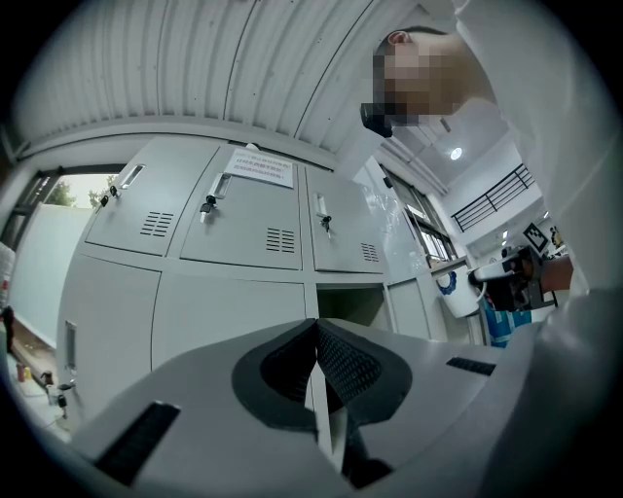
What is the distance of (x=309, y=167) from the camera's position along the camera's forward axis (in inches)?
21.04

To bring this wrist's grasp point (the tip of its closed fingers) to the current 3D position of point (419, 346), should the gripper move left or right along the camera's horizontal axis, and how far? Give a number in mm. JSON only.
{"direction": "right", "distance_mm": 44}

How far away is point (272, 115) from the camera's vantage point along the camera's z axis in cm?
106.3

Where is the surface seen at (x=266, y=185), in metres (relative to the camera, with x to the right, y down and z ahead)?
(-0.137, -0.187, 0.403)

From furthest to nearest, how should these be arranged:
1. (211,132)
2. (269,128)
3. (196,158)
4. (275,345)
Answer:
(269,128) > (211,132) > (196,158) > (275,345)

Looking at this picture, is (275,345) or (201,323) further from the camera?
(201,323)

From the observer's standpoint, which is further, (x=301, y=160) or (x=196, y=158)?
(x=301, y=160)

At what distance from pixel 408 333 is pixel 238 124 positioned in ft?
6.064

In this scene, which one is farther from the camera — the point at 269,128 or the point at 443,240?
the point at 443,240

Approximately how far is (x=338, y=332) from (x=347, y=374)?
0.083 ft

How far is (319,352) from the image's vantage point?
91 mm

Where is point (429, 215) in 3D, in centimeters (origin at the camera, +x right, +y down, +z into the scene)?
(340.5, -96.5, 357.0)

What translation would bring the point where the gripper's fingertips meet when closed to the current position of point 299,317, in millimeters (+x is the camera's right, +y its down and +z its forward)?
(-35, 88, 172)

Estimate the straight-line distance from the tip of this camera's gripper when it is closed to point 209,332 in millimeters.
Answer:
224

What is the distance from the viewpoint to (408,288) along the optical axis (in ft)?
1.252

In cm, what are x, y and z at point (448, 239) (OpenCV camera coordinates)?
(388.8, -25.1, 333.8)

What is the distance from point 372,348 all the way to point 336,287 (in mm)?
319

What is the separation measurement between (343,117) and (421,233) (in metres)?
2.466

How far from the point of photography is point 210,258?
25.7 cm

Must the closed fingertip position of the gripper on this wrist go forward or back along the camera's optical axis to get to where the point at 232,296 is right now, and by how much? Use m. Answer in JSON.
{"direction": "forward", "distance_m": 0.136}

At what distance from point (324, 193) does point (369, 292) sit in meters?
0.410

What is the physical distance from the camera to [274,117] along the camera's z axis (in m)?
1.084

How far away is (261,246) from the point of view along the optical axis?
31.6 cm

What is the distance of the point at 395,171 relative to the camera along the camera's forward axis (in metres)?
3.658

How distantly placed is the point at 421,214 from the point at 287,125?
3.649 m

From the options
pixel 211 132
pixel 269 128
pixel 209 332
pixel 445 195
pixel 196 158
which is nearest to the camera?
pixel 209 332

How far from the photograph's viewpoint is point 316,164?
143.2 centimetres
